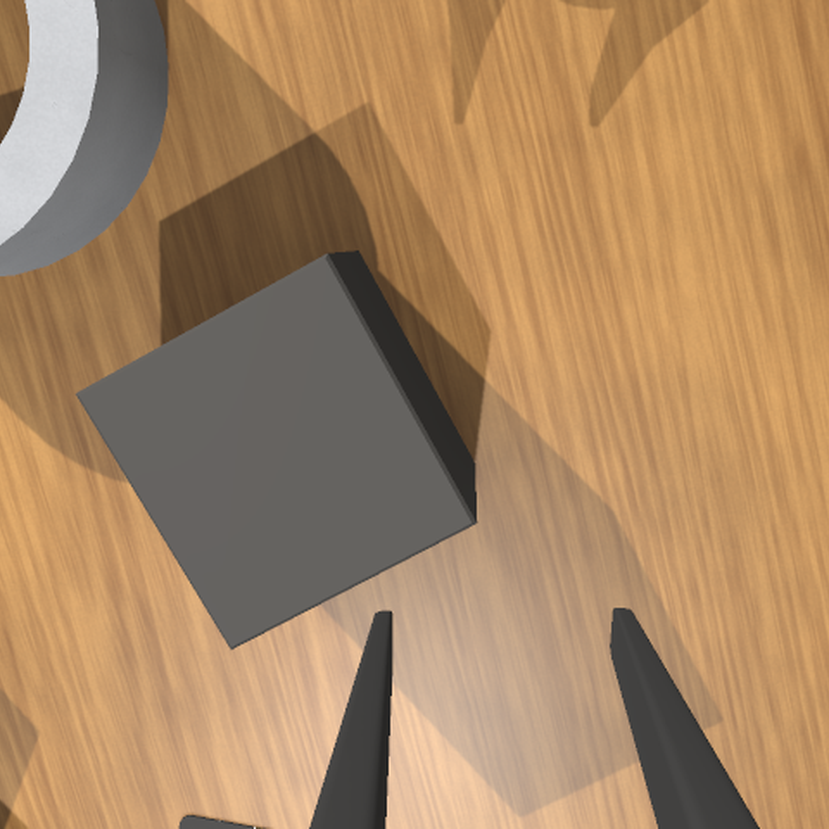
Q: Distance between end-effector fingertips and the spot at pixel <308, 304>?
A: About 9.1 centimeters from the spot at pixel <308, 304>.
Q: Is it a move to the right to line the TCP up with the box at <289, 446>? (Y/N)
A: N
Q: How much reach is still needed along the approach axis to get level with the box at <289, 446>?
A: I'd say 7.6 centimeters.
